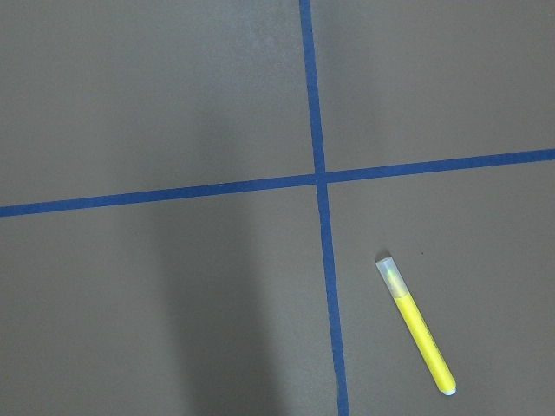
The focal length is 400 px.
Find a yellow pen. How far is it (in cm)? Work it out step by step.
Position in the image: (388, 269)
Opposite edges: (382, 259), (451, 394)
Span in the image = √((451 - 382)² + (394 - 259)²) = 152 px
True span ≈ 13.7 cm
Depth = focal length · true span / span in the image = 400 · 13.7 / 152 = 36.1 cm
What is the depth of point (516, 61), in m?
0.365
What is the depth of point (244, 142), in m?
0.378
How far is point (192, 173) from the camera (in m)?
0.381
